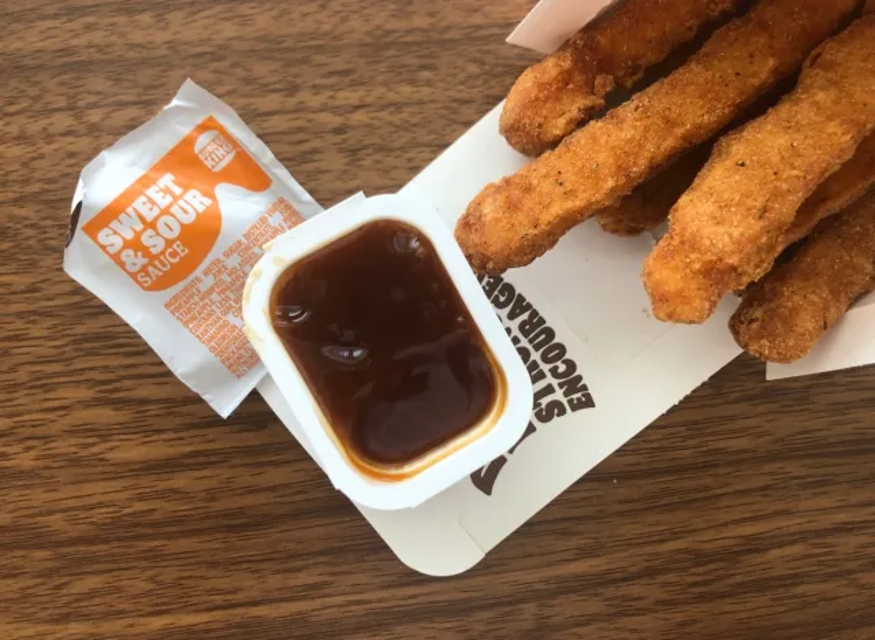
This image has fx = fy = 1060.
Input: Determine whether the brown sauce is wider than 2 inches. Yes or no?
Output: no
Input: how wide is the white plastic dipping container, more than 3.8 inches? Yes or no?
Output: no
